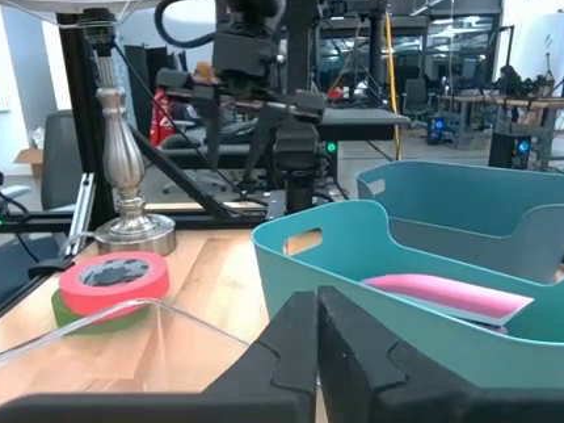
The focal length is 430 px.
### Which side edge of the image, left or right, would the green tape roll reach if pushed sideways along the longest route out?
right

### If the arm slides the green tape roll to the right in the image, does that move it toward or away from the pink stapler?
toward

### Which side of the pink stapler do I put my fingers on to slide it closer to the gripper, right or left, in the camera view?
right

